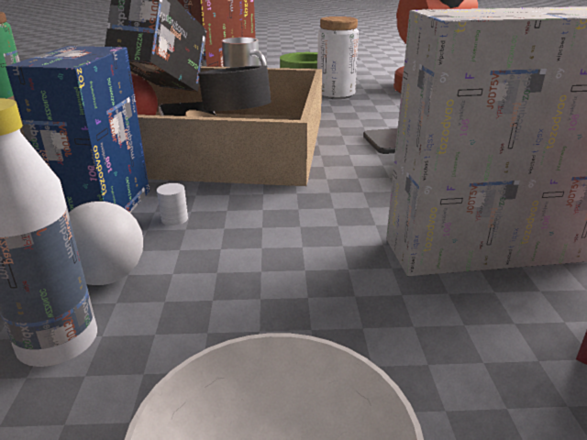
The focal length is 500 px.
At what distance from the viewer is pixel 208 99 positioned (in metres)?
0.664

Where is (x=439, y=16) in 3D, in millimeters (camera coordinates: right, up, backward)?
(98, 137, -334)

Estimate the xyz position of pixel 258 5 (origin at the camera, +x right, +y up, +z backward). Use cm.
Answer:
(-15.8, 96.4, -222.9)

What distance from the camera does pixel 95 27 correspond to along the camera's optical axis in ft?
5.433

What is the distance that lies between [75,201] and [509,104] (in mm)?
378

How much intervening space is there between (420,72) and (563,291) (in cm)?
20.9

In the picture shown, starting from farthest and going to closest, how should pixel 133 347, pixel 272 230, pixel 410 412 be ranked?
pixel 272 230, pixel 133 347, pixel 410 412

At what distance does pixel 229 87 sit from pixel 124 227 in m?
0.322

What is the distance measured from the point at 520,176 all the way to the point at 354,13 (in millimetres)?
1763

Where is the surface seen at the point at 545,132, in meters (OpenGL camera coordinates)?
(0.185, 0.064, -0.366)

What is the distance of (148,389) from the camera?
1.020 feet

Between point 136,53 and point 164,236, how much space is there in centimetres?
26.3

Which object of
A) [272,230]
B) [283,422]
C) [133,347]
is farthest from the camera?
[272,230]

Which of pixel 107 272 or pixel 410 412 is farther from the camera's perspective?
pixel 107 272

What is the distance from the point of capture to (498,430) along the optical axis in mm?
284

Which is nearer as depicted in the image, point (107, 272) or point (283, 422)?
point (283, 422)

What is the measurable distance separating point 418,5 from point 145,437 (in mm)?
804

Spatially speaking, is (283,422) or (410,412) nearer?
(410,412)

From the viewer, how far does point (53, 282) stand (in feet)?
1.001

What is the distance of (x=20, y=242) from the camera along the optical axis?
0.284m

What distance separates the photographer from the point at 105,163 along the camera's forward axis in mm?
456

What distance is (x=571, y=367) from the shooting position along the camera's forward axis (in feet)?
1.070

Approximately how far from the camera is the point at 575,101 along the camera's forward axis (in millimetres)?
357
